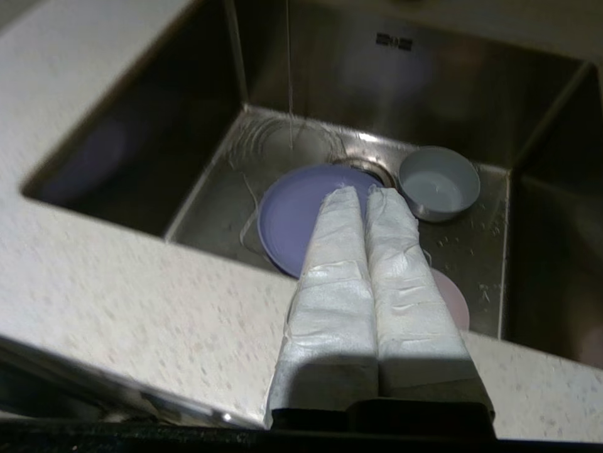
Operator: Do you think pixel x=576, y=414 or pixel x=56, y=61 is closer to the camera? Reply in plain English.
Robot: Of pixel x=576, y=414 and pixel x=56, y=61, the one in front from the camera's view is pixel x=576, y=414.
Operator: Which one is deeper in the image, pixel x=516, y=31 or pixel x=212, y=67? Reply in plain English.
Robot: As for pixel x=212, y=67 and pixel x=516, y=31, the farther away is pixel x=212, y=67.
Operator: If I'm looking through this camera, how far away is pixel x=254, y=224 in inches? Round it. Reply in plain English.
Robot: In this image, the depth of pixel x=254, y=224 is roughly 23 inches.
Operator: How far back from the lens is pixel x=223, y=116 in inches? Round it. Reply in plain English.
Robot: Pixel x=223, y=116 is at a depth of 25 inches.
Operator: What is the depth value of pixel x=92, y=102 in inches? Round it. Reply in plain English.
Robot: Seen from the camera, pixel x=92, y=102 lies at a depth of 15 inches.
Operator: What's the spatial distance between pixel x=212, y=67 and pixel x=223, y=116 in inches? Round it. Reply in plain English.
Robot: The vector from pixel x=212, y=67 to pixel x=223, y=116 has a length of 3 inches.
